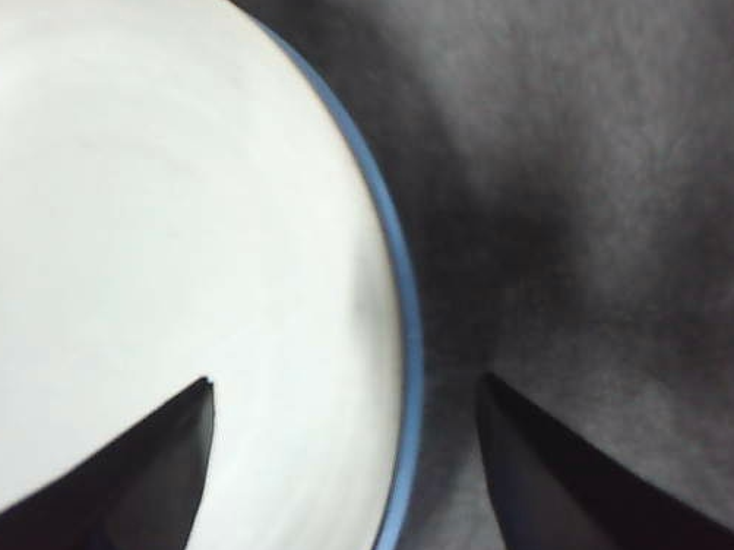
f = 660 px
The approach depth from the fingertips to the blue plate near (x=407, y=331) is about 1.3 centimetres.
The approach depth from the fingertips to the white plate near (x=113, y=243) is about 7.2 centimetres.
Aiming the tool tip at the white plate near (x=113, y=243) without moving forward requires 6.6 centimetres left and 0.3 centimetres up.
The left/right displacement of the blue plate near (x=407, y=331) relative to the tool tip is 1.2 centimetres right.
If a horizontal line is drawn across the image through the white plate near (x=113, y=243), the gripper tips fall below it.
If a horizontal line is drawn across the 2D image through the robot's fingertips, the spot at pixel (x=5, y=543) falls below it.
